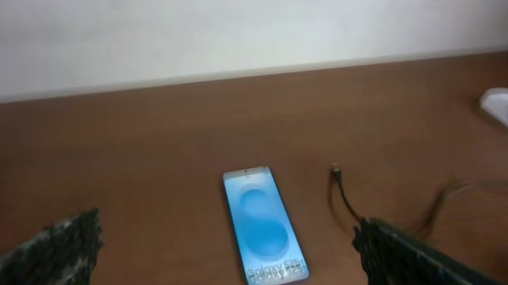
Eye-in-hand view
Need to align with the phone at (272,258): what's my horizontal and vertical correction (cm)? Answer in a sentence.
To line the gripper up with the phone at (272,258), it should move 4.7 cm to the right and 21.0 cm down.
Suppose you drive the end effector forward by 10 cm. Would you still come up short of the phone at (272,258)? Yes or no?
yes
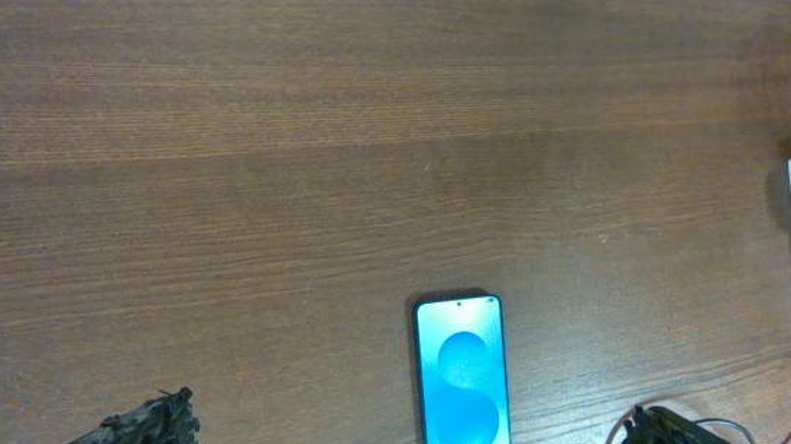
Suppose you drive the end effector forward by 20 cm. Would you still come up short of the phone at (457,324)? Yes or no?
yes
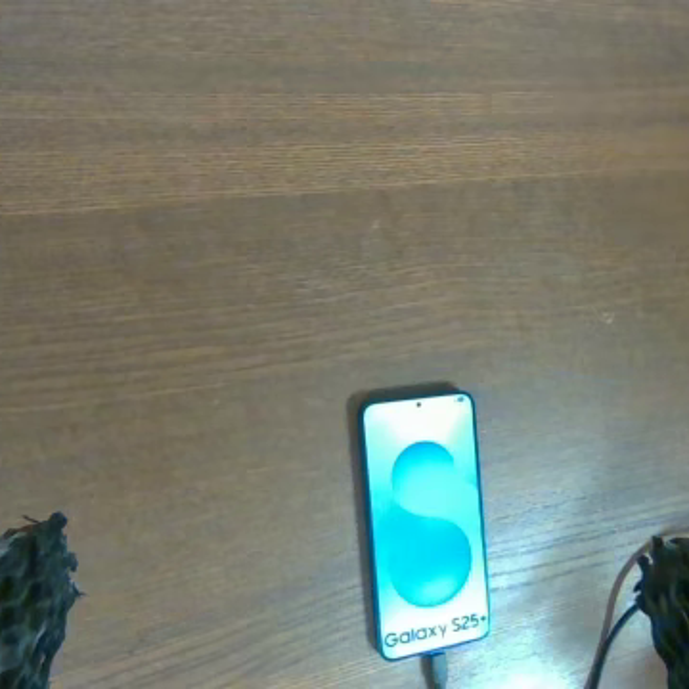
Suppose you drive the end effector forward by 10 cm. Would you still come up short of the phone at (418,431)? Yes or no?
yes
